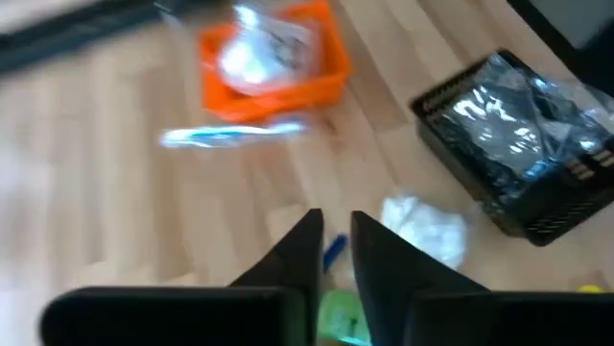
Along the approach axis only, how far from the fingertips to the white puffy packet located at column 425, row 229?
~0.136 m
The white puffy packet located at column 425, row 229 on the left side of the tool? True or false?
false
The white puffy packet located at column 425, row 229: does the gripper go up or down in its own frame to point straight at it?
down
